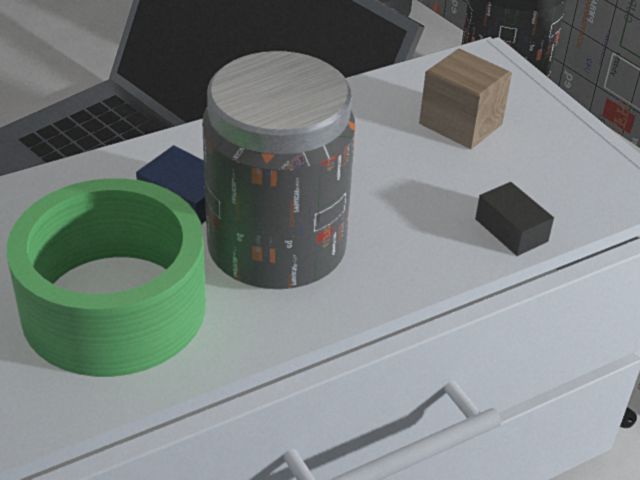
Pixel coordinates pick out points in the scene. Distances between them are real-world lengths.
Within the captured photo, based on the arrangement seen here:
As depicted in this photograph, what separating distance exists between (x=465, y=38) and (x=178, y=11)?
0.894 feet

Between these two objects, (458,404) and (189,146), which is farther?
(189,146)

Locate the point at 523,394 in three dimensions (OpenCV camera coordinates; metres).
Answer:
(0.125, 0.095, 0.671)

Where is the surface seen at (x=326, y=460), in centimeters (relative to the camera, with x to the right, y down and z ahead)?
(0.4, 12.2, 60.4)

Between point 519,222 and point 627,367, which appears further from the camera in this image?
point 627,367

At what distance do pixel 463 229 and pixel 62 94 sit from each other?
60.5 cm

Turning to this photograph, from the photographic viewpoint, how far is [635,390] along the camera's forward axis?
847 millimetres

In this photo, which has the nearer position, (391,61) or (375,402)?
(375,402)

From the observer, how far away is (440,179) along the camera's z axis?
0.662m

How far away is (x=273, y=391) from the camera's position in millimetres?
550

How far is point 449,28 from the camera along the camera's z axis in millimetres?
1229

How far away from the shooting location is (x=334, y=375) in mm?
559

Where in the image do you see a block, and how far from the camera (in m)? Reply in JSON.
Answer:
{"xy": [464, 98], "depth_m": 0.665}

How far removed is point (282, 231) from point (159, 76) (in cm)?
55.3

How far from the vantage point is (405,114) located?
710mm

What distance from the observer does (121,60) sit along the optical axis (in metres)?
1.096

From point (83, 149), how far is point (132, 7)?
16.1 centimetres

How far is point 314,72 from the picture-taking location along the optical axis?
1.806 ft
